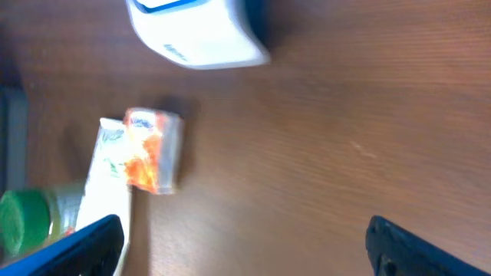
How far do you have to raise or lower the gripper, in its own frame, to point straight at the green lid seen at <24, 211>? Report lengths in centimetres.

Down by 10.4 centimetres

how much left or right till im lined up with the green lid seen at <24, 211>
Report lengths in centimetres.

Left by 22.6 centimetres

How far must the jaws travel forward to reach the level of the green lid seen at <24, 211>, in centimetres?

About 12.6 centimetres

